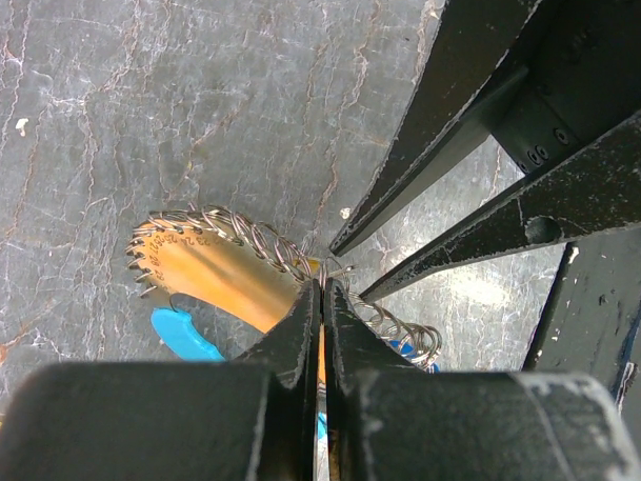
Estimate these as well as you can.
Which is nearest the camera out of the spot at pixel (43,171) and the spot at pixel (595,32)? -> I'd say the spot at pixel (595,32).
I'm wondering how far the spot at pixel (198,41) is from the spot at pixel (43,171). A rough figure will do. -> roughly 12 cm
how far away is the spot at pixel (289,125) from the camera in this shot
A rough figure will do. -> About 27 cm.
What depth would a depth sensor at the camera report for the spot at pixel (629,415)? A rough figure will do. -> The depth is 27 cm.
In this photo, does the spot at pixel (198,41) lie less than 20 cm from the point the shot was taken from? -> No.
Not the pixel distance, the real one: how far is the spot at pixel (595,32) from the spot at pixel (194,63)? A rough figure will do. -> ~24 cm
Quick sanity check: the spot at pixel (194,63) more than 59 cm out from the camera? -> No.
Please tell me the depth of the spot at pixel (173,9) as seen from the camera. A rough figure will do. -> Its depth is about 27 cm.
